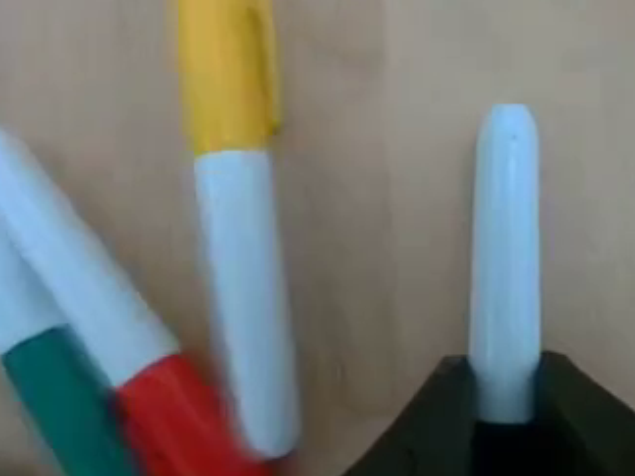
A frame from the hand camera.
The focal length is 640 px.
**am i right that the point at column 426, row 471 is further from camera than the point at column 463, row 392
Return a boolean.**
False

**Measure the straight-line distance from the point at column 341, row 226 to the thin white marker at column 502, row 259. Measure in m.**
0.026m

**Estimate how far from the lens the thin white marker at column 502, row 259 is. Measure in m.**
0.095m

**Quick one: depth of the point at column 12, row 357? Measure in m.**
0.105m

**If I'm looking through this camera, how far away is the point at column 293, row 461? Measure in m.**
0.104m

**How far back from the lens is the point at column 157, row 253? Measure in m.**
0.108m

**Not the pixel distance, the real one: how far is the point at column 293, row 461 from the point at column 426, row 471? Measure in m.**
0.045m

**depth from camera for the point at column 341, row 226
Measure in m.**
0.104m

